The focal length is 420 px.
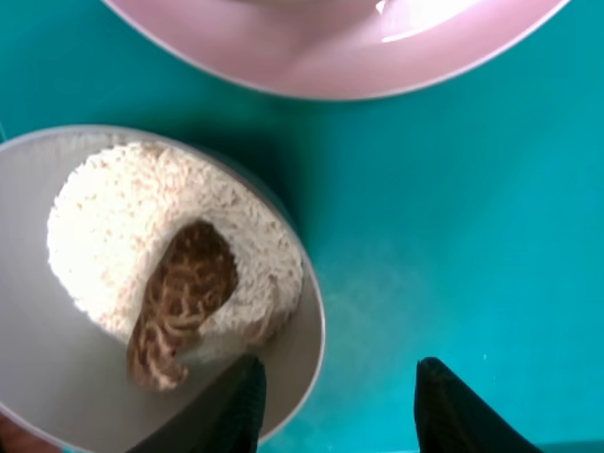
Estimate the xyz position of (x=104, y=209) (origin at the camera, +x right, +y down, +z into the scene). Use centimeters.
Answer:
(-6.9, -0.6, 15.2)

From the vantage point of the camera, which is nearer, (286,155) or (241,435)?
(241,435)

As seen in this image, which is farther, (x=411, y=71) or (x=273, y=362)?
(x=273, y=362)

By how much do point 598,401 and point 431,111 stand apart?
0.533 ft

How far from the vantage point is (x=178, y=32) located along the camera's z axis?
12.5cm

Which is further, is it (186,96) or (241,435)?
(186,96)

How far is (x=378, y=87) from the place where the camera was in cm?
12.5

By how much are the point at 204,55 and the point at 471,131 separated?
0.095 meters

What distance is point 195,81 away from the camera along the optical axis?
151mm

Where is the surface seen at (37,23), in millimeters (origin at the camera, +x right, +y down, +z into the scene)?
(-89, -69, 149)

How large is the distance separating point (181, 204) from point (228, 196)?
17 mm

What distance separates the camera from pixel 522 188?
153 mm

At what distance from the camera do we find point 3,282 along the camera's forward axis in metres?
0.150

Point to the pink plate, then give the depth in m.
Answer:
[341, 60], 0.128 m

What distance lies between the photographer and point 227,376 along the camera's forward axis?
0.082 m

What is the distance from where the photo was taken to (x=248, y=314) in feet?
0.539

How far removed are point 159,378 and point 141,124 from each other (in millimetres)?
93

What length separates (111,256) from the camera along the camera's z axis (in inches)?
6.37
